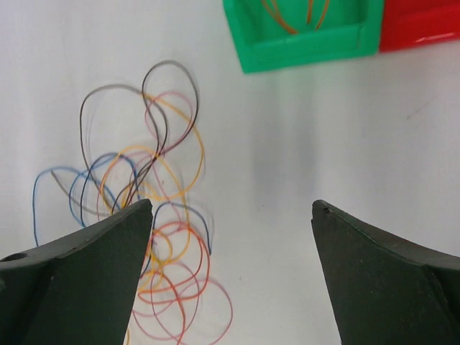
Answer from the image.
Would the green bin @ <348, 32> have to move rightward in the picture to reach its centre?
No
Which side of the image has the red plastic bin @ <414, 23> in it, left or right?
Right
